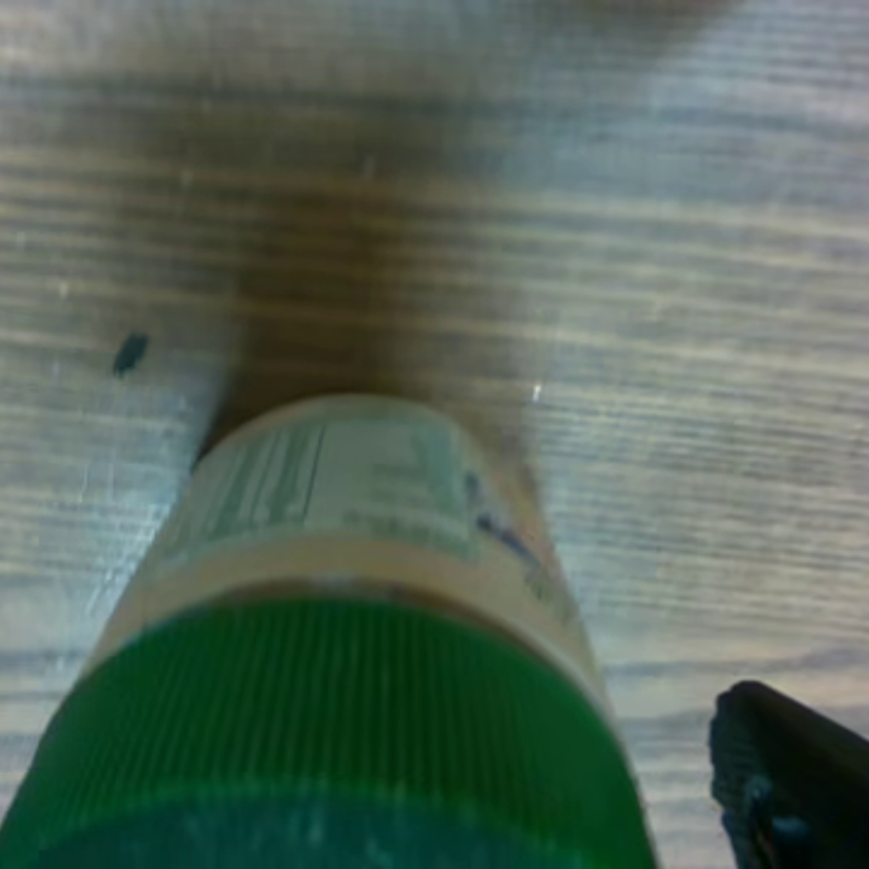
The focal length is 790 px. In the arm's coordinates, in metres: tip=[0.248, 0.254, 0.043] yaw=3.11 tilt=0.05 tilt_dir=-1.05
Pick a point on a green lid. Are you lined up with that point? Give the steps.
Green lid: pixel (324, 732)
Spot straight below the gripper: (349, 518)
Offset right in the picture ≈ -0.001 m
Offset up in the picture ≈ 0.021 m (as if seen from straight overhead; perspective puts the point's pixel below the landing spot)
Picture right, in the arm's axes = (cos(yaw), sin(yaw)) = (cos(3.11), sin(3.11)) = (-1.000, 0.032)
Picture up, in the arm's axes = (-sin(yaw), cos(yaw)) = (-0.032, -1.000)
Move = offset right · picture right + offset up · picture up = -0.001 · (-1.000, 0.032) + 0.021 · (-0.032, -1.000) = (0.000, -0.021) m
Target = tip + move = (0.248, 0.254) + (0.000, -0.021) = (0.248, 0.233) m
Distance to move = √(0.000² + (-0.021)²) = 0.021 m
Lined up (within 0.02 m)? 0.021 ≥ 0.02, so no
